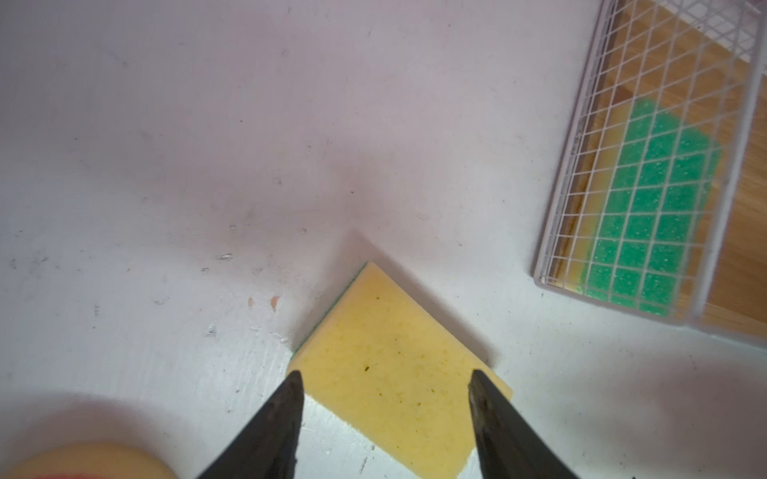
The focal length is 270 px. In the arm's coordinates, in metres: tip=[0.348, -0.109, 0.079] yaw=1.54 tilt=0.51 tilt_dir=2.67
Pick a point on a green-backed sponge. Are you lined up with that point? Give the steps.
Green-backed sponge: pixel (386, 373)
Spot straight below the gripper: (365, 337)
Offset right in the picture ≈ 0.012 m
Offset up in the picture ≈ -0.020 m
Picture right, in the arm's axes = (cos(yaw), sin(yaw)) = (cos(1.54), sin(1.54)) = (0.031, 1.000)
Picture up, in the arm's axes = (-sin(yaw), cos(yaw)) = (-1.000, 0.031)
Move = offset right · picture right + offset up · picture up = 0.012 · (0.031, 1.000) + (-0.020) · (-1.000, 0.031) = (0.020, 0.011) m
New position = tip + move = (0.348, -0.109) + (0.020, 0.011) = (0.368, -0.098) m
Length of the move = √(0.020² + 0.011²) = 0.023 m
Lined up (within 0.02 m)? 0.023 ≥ 0.02, so no
